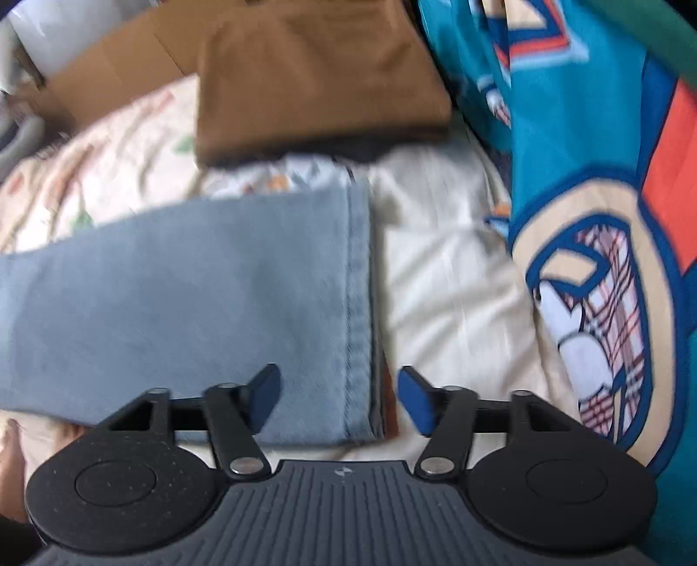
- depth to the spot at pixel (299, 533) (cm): 3.9
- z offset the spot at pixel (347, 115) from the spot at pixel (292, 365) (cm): 4.9
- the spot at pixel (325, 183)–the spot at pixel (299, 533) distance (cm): 28.3
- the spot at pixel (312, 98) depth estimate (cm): 26.5
